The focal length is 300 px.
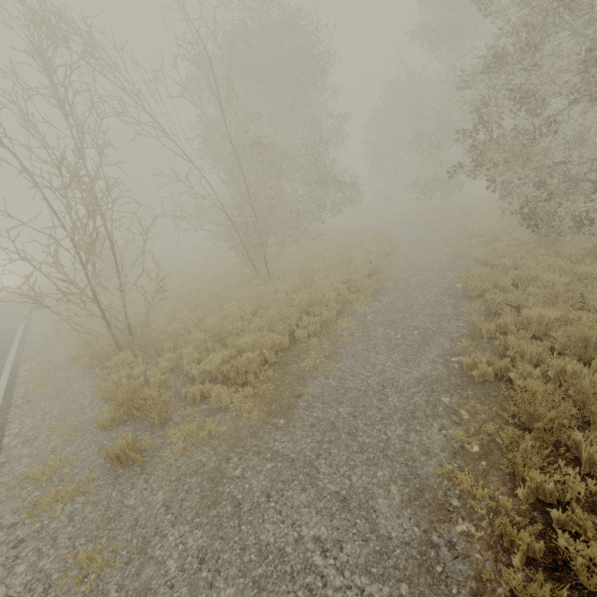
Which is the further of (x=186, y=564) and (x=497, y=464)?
(x=497, y=464)

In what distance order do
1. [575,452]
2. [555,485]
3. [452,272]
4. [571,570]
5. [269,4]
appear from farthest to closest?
[269,4] → [452,272] → [575,452] → [555,485] → [571,570]

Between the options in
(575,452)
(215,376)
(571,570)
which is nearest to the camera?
(571,570)

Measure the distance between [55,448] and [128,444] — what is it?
1.90m

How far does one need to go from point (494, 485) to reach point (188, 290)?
12.6 metres

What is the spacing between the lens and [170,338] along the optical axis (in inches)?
365

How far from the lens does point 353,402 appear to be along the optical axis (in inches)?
225

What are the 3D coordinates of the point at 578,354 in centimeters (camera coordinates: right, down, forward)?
(525, 104, 559)

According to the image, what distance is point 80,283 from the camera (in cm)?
2048

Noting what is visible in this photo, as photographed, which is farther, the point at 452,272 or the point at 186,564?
the point at 452,272

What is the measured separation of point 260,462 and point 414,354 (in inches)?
162

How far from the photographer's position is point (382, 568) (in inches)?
124

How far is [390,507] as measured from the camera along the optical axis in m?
3.80

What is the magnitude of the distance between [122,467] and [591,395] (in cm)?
747

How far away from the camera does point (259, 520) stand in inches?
148

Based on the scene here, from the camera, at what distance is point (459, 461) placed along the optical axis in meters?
4.22

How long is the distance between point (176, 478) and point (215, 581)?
166 centimetres

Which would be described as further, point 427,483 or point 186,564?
point 427,483

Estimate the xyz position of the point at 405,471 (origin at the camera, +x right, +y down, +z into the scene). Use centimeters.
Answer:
(151, 245, 422)

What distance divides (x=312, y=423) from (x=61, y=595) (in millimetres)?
3710

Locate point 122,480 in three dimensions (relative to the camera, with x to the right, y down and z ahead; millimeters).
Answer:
(-2766, 2869, 4695)

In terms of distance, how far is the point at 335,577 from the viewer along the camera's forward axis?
3.09m
